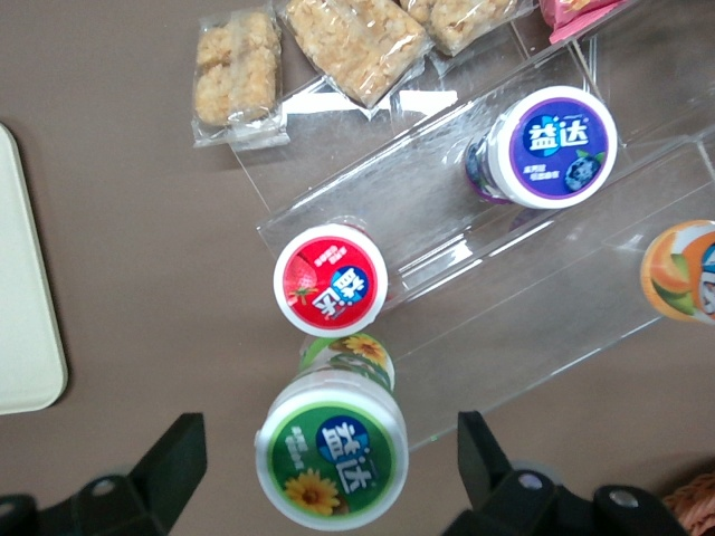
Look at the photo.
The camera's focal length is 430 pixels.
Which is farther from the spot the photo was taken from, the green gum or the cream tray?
The cream tray
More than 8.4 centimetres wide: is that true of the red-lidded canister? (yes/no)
No
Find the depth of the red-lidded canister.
20.3 centimetres
